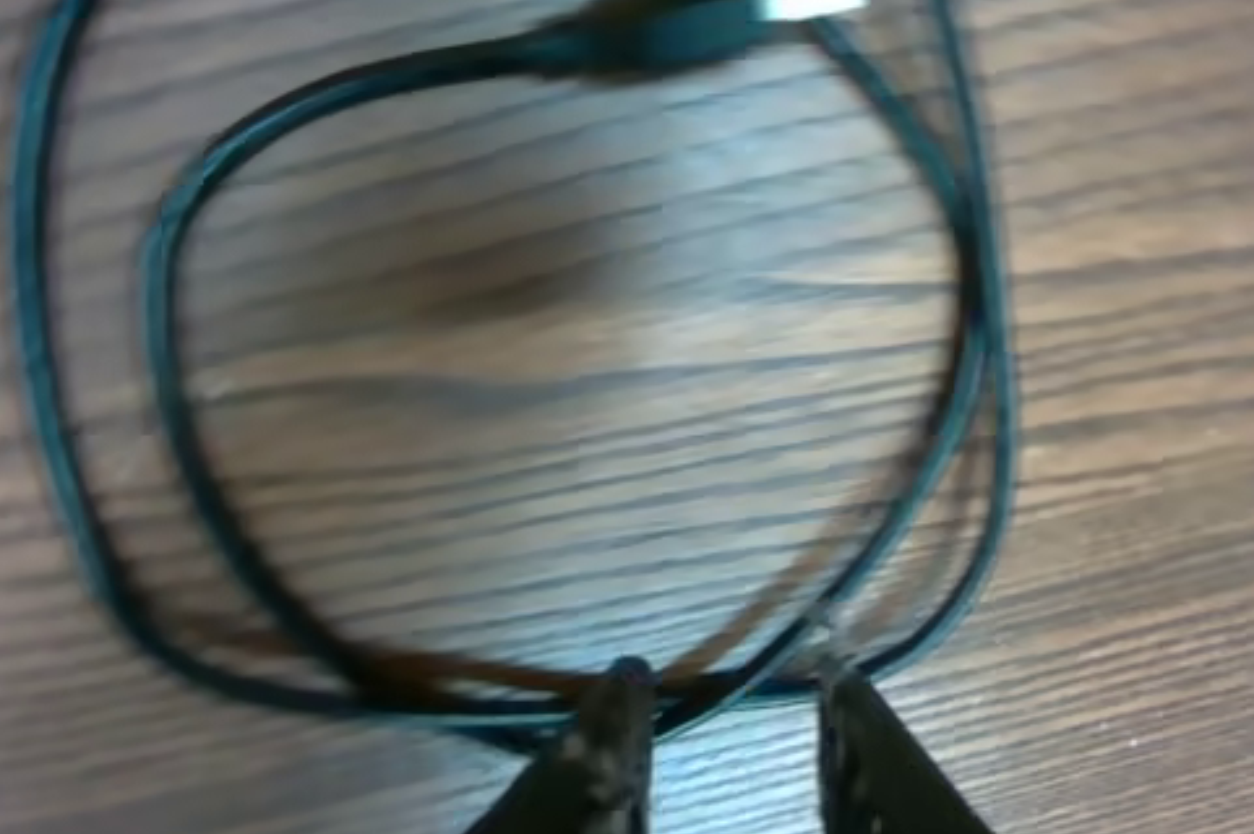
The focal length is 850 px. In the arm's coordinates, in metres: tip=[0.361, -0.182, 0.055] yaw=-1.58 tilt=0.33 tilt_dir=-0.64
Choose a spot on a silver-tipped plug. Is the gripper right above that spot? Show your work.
Silver-tipped plug: at (692, 19)
Going straight down, the gripper lands at: (675, 525)
Offset right in the image ≈ 0.002 m
Offset up in the image ≈ 0.086 m
Image right, in the arm's axes = (cos(yaw), sin(yaw)) = (cos(-1.58), sin(-1.58)) = (-0.009, -1.000)
Image up, in the arm's axes = (-sin(yaw), cos(yaw)) = (1.000, -0.009)
Move = offset right · image right + offset up · image up = 0.002 · (-0.009, -1.000) + 0.086 · (1.000, -0.009) = (0.086, -0.003) m
Target = tip + move = (0.361, -0.182) + (0.086, -0.003) = (0.447, -0.185) m
Distance to move = √(0.086² + (-0.003)²) = 0.086 m
Lined up (within 0.02 m)? 0.086 ≥ 0.02, so no
